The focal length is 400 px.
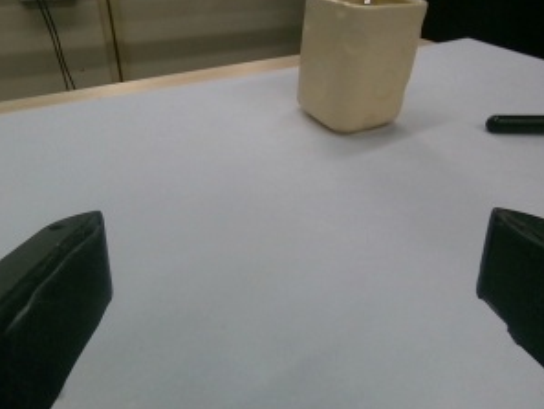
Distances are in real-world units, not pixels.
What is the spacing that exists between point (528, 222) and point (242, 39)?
1761mm

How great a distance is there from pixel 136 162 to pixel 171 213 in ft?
0.244

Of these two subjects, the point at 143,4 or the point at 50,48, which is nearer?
the point at 50,48

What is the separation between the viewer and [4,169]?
0.293m

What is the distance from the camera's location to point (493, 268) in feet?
0.300

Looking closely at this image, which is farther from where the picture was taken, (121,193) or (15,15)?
(15,15)

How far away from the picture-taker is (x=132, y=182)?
288 millimetres

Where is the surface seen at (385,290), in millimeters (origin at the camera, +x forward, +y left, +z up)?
(221, -62, -47)

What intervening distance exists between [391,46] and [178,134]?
0.193m

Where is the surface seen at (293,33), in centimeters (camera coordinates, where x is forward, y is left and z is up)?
(183.3, -10.0, 78.9)

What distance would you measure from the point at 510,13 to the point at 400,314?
965mm

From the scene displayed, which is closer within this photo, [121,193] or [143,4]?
[121,193]

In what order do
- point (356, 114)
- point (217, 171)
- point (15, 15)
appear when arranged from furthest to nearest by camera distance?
point (15, 15), point (356, 114), point (217, 171)

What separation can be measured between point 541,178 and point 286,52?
1.696m

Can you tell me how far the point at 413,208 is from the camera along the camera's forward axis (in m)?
0.283

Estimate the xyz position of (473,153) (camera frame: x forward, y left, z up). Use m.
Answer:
(0.353, -0.176, 0.045)

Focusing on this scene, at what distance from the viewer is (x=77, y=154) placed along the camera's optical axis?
31.4 cm

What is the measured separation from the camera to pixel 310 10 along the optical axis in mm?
336

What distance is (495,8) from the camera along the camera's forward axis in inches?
36.61

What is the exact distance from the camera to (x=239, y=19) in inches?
64.10

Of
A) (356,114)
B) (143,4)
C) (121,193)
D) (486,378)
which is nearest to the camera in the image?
(486,378)

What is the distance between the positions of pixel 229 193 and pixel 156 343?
0.412 ft

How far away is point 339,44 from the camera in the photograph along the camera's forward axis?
0.317 metres
